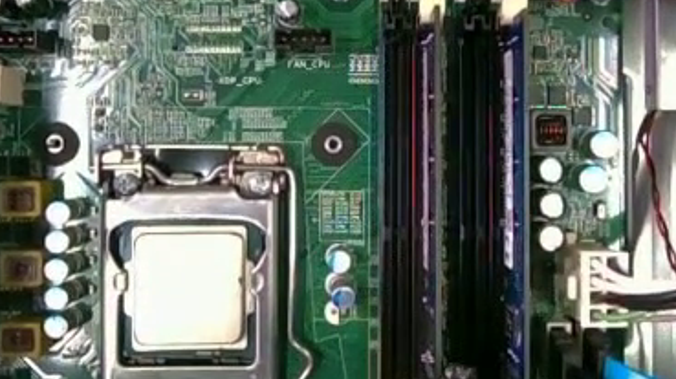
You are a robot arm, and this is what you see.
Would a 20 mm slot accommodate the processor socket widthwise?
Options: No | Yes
No
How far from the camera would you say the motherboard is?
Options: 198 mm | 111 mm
198 mm
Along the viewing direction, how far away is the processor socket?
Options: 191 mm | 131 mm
191 mm
